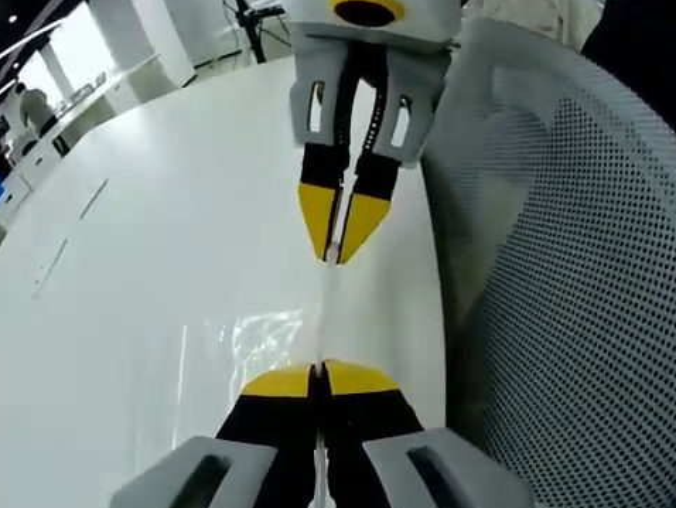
<question>How much larger is the depth of point x=174, y=3 than that of point x=190, y=204? Use centimetres. A rough figure will do.</question>
<answer>253</answer>
<question>Camera-to-point x=427, y=122 range? Use centimetres. A rough figure will do.</question>
<answer>14</answer>
<question>I'd like the distance from the camera to point x=146, y=96. Use centimetres. A rough figure will do.</question>
<answer>280</answer>
<question>How far from the white table at x=105, y=296 is point x=415, y=385? Use centimetres. A rough figure will do.</question>
<answer>34</answer>
<question>If I'm looking through this camera, how far away is the white table at x=105, y=296? Use centimetres. A rough figure will do.</question>
<answer>28</answer>
<question>dist point x=458, y=232 to point x=174, y=3? Use centimetres. A rough figure will do.</question>
<answer>529</answer>
